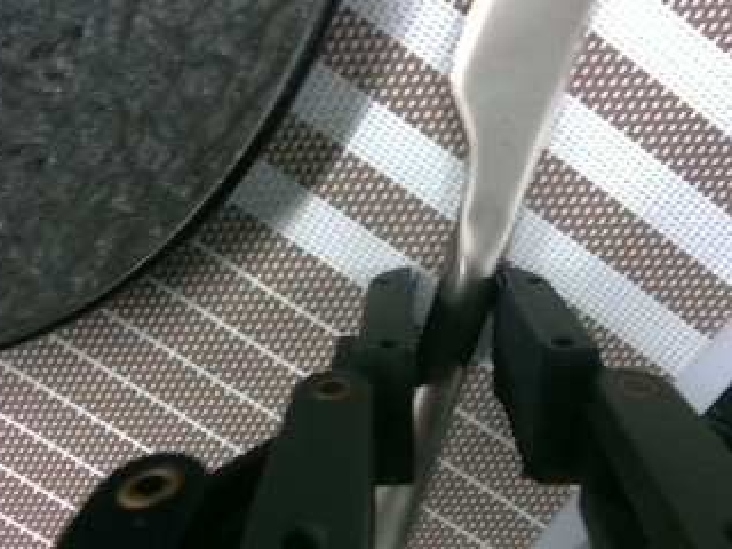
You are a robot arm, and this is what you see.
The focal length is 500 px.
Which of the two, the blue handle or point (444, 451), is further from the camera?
blue handle not visible
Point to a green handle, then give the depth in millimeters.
not visible
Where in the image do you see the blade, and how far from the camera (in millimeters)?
(518, 69), 81 millimeters
